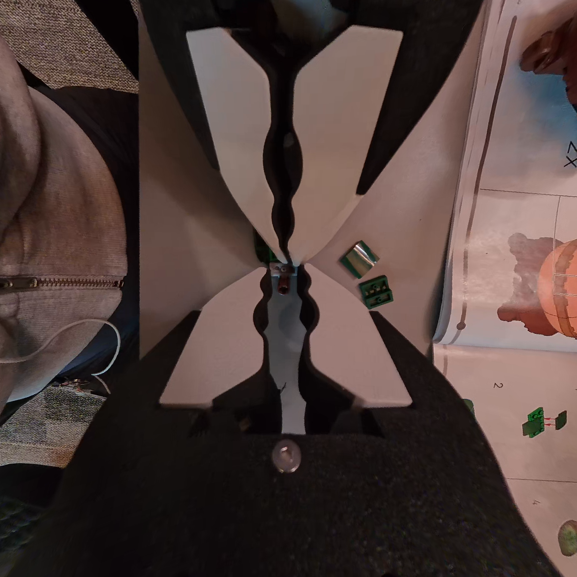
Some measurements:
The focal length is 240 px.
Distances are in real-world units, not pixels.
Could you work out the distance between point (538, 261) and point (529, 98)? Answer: 0.088 m
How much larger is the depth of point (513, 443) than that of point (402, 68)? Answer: 0.104 m
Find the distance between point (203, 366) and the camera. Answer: 0.072 m
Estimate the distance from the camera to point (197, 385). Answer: 0.067 m
